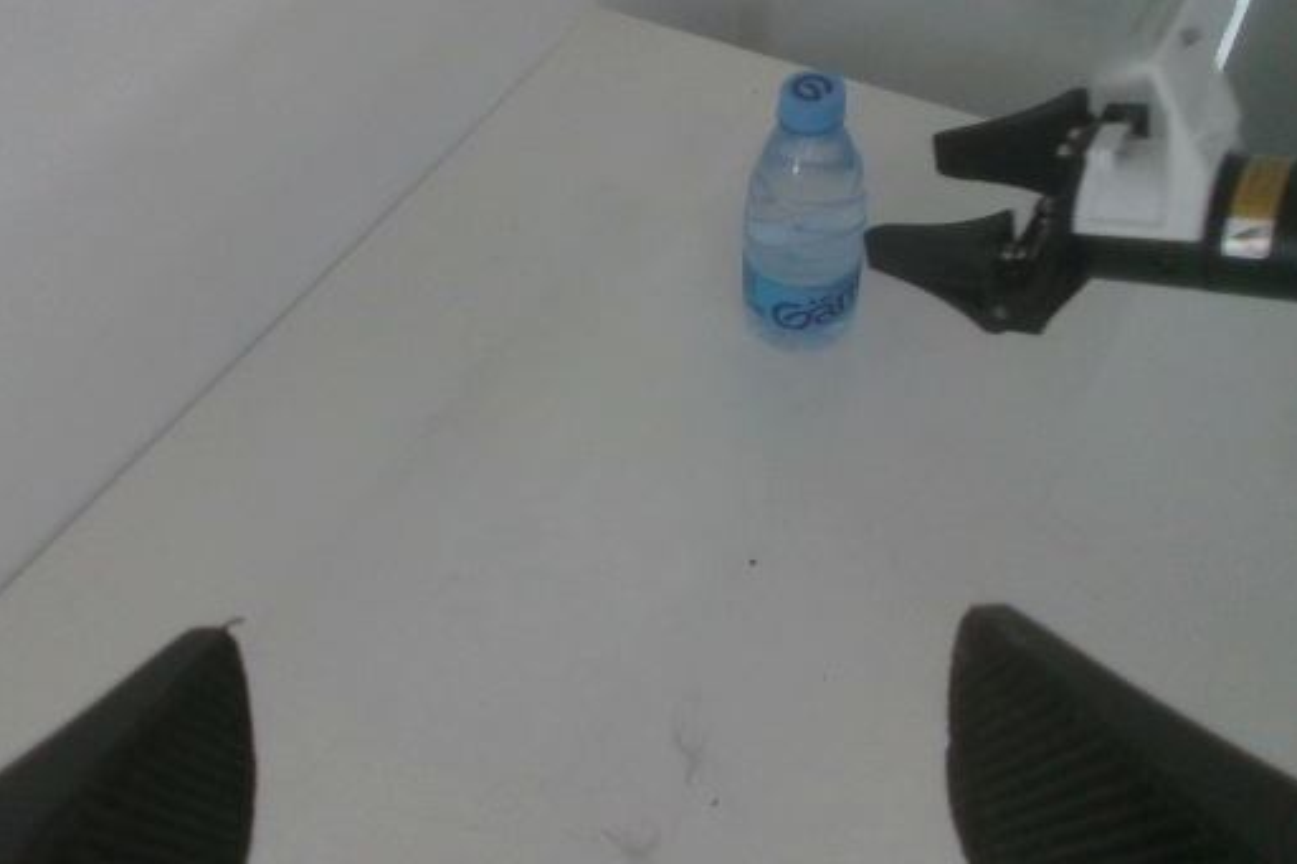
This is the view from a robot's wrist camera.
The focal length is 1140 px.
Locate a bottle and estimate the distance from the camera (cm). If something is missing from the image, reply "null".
806,206, 58.0 cm
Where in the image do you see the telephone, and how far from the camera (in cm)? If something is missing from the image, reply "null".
null
